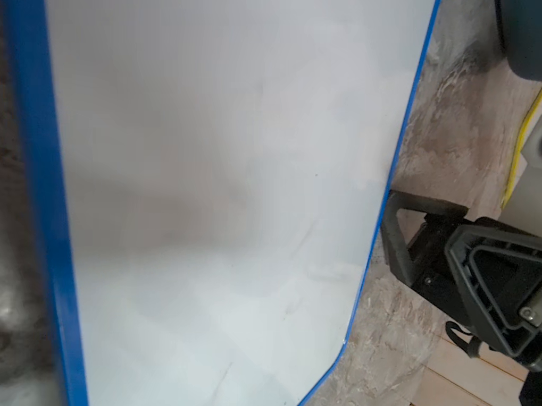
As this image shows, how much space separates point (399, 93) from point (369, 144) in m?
0.034

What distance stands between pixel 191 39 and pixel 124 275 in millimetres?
63

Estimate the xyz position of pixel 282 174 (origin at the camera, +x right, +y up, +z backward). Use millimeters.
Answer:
(3, 10, -139)

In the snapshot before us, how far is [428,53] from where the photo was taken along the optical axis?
0.223 m

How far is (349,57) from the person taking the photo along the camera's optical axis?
147 millimetres

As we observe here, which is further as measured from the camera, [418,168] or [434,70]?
[418,168]

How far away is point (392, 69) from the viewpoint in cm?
18.8

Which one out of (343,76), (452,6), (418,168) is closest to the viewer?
(343,76)

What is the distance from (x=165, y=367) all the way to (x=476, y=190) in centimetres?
41.1

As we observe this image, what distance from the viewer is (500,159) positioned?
480 mm

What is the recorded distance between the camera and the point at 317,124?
146mm

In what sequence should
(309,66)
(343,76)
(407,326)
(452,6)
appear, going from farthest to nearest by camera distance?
(407,326) > (452,6) > (343,76) > (309,66)

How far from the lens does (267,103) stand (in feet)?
0.386

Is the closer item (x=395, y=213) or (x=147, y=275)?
(x=147, y=275)

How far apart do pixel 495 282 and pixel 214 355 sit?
0.550 feet

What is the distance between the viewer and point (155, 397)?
124 millimetres

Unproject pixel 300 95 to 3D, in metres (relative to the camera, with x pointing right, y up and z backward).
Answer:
(0.009, 0.034, -0.130)

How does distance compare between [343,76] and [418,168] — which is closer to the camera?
[343,76]

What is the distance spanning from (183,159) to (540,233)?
250mm

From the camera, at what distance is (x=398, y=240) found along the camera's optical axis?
0.257 metres

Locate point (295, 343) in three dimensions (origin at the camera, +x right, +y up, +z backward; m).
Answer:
(0.013, -0.077, -0.207)

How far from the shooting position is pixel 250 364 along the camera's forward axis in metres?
0.175

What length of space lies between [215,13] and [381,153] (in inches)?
5.81
